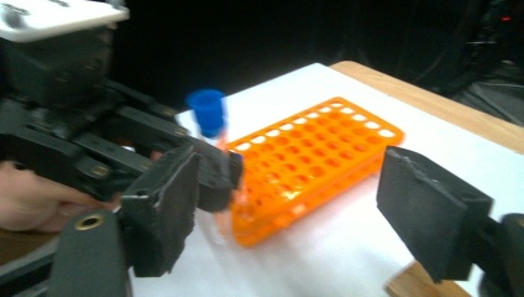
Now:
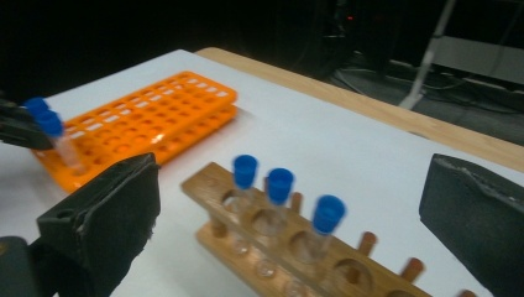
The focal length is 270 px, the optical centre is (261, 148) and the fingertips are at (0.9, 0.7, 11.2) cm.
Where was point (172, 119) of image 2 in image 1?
[332, 160]
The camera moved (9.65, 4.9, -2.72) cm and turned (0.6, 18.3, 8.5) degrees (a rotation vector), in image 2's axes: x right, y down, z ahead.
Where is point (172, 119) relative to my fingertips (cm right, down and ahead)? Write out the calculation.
Same point in image 1: (332, 160)
Lens distortion: small
Without the rotation = (332, 160) rotated by (-0.6, -18.3, -8.5) degrees = (246, 158)
Disparity in x = 246 - 172 = 74 px
Pixels from centre = 246 - 261 = -15 px
Depth = (focal length * move right - pixels from centre * move ahead) / disparity = (270 * 9.65 - (-15) * (-2.72)) / 74 = (2605.5 - 40.8) / 74 = 2564.7 / 74 = 34.7 cm
Right of the camera = (x - centre x) * depth / focal length = (172 - 261) * 34.7 / 270 = -11.4 cm
Down from the camera = (y - centre y) * depth / focal length = (119 - 148) * 34.7 / 270 = -3.7 cm
Offset = (right, down, depth) - fingertips = (-11.4, -3.7, 34.7) - (0.9, 0.7, 11.2) = (-12.3, -4.4, 23.5) cm
Between the fingers? no
